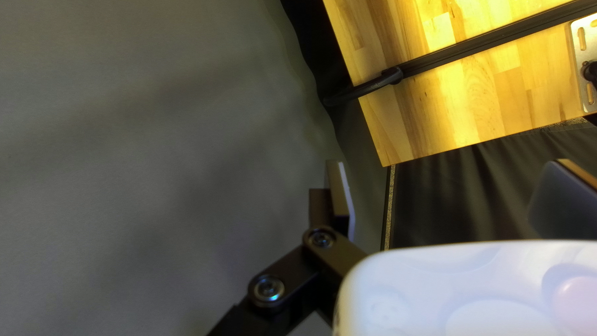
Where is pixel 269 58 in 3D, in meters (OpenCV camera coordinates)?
(-0.047, -0.176, 0.554)

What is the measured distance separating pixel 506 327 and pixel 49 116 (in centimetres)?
30.2

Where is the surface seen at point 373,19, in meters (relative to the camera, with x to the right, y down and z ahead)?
(0.112, -0.222, 0.516)

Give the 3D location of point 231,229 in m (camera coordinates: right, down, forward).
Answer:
(-0.071, 0.066, 0.364)

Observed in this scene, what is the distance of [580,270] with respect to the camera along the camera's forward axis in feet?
0.234

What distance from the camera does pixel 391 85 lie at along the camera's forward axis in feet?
1.813

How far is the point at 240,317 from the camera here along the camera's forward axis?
0.088 metres

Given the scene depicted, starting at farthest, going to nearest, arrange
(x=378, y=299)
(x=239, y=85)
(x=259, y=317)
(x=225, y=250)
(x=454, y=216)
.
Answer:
(x=454, y=216)
(x=239, y=85)
(x=225, y=250)
(x=259, y=317)
(x=378, y=299)

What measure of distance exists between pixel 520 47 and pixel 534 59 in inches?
1.06

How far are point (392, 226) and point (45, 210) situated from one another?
1.764 feet

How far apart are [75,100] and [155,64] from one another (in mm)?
102

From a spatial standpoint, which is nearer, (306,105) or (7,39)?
(7,39)

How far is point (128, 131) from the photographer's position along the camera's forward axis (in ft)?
0.997

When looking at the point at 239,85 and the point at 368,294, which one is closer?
the point at 368,294

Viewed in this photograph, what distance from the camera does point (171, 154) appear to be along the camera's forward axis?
1.098 ft

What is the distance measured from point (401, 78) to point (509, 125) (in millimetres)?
185

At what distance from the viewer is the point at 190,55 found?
0.406 metres

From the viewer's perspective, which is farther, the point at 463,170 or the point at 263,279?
the point at 463,170

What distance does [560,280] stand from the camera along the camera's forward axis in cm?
6.9

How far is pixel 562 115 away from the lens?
0.507 meters

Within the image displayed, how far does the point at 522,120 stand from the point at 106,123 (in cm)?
55.7

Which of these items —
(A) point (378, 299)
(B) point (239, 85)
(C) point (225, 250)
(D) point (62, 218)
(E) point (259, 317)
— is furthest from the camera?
(B) point (239, 85)

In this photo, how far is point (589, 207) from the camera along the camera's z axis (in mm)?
119
